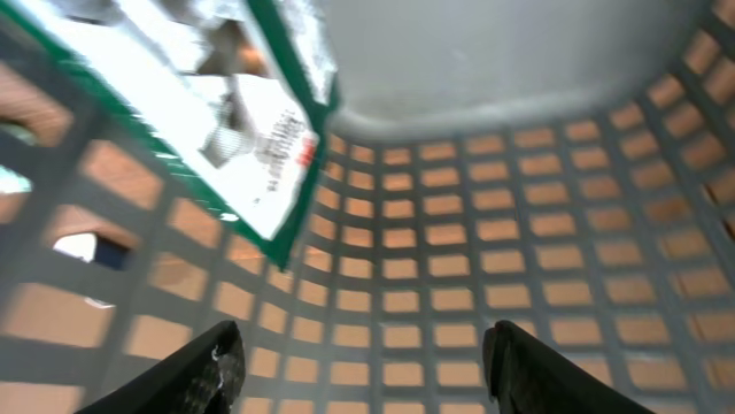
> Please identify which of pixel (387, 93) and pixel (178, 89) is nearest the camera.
pixel (178, 89)
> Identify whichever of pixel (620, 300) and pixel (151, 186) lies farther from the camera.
pixel (620, 300)
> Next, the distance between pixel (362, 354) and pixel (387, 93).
0.183 m
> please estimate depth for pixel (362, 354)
0.246 m
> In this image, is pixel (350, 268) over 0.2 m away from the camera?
yes
